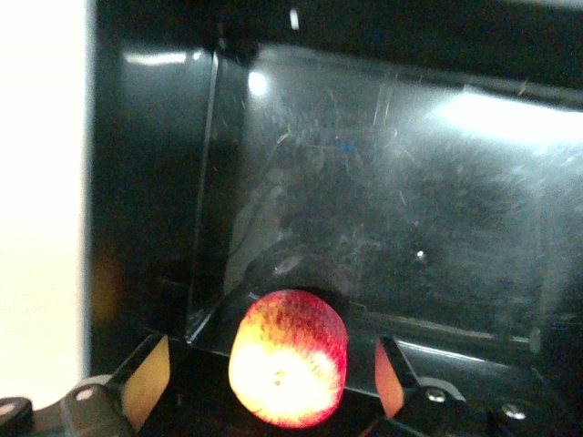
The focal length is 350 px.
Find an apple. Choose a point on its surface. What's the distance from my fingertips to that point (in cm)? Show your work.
Where the fingertips would meet: pixel (272, 355), depth ~ 16.4 cm
Apple: pixel (288, 352), depth ~ 18.8 cm
Ahead = object depth - fingertip depth = 18.8 - 16.4 = 2.4 cm
Right of the fingertips ~ 0.7 cm
Down from the fingertips ~ 0.8 cm
Distance = sqrt(ahead**2 + right**2 + down**2) = sqrt(2.4**2 + 0.7**2 + 0.8**2) = 2.6 cm
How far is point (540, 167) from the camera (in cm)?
20.2
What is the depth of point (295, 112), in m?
0.22
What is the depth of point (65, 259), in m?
0.28
